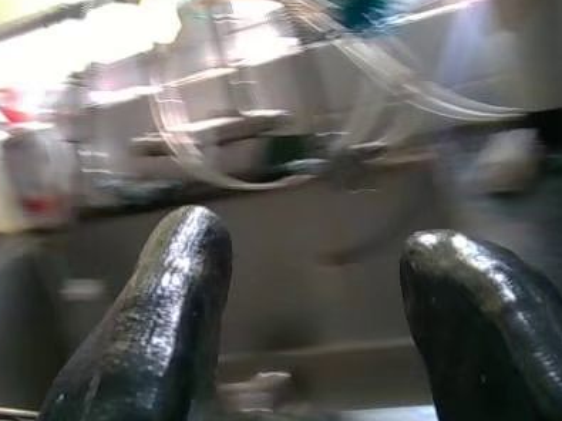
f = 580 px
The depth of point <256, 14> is 0.662 metres.
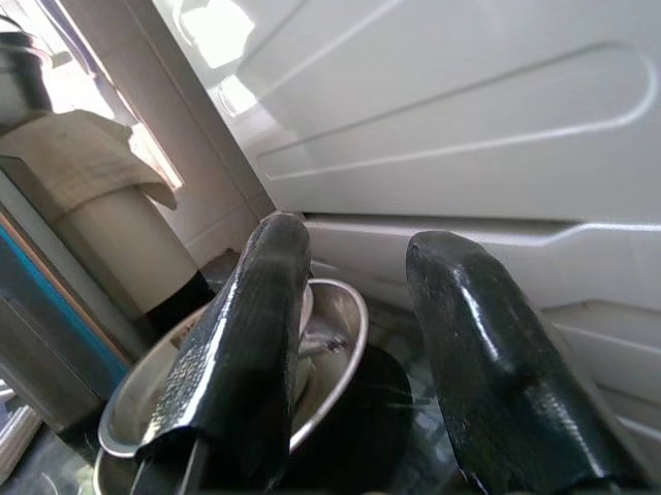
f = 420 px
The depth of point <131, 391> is 0.304 metres.
